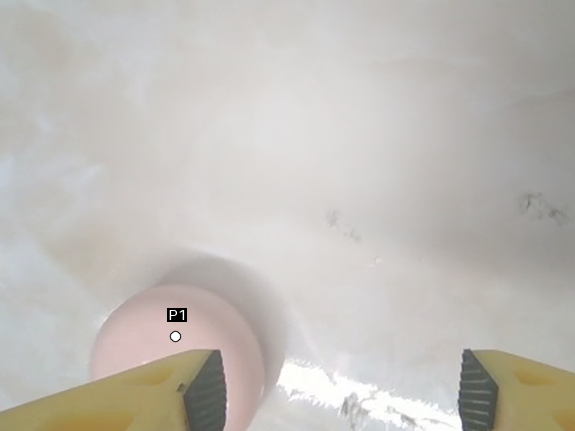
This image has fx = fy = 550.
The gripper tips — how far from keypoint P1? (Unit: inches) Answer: 2.8 inches.
